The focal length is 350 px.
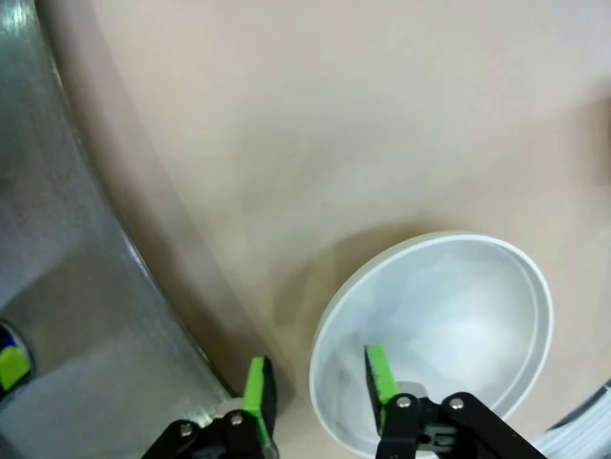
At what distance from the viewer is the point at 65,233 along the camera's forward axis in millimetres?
153

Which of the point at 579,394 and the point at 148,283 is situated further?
the point at 579,394

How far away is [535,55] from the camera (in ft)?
0.474

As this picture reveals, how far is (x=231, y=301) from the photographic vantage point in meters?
0.166

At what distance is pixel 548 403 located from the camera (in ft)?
0.647

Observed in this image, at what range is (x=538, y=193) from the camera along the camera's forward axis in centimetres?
16.1

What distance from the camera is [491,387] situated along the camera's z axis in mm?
150

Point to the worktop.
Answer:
(334,115)

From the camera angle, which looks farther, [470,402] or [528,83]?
[528,83]

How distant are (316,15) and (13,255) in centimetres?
21.3

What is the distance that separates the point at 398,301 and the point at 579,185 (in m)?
0.139

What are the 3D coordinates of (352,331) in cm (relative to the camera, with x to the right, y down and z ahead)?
(2.1, 4.2, 14.7)

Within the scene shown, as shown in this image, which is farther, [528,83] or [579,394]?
[579,394]

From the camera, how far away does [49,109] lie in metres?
0.139

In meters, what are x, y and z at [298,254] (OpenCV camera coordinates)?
(-0.003, 0.009, 0.163)

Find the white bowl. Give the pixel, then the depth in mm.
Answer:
(458, 326), 162 mm

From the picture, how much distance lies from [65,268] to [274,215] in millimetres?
120

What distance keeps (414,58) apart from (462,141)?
46mm

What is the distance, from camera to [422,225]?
162 mm
